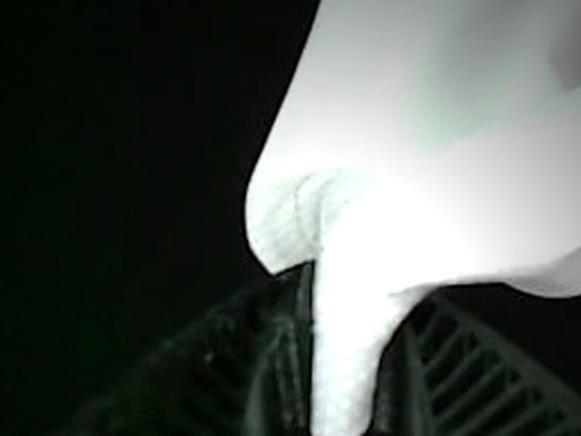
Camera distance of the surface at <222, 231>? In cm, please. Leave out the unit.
21.2

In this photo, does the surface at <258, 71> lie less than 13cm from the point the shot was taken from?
No

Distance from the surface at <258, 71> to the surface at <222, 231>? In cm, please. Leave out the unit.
3.4

